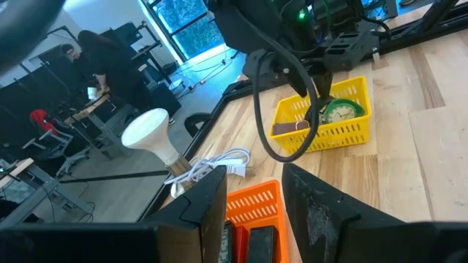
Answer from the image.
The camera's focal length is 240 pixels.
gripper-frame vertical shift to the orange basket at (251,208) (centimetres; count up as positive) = -16
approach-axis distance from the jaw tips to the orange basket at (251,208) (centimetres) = 18
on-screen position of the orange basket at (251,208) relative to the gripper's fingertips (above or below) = below
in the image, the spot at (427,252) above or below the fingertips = below
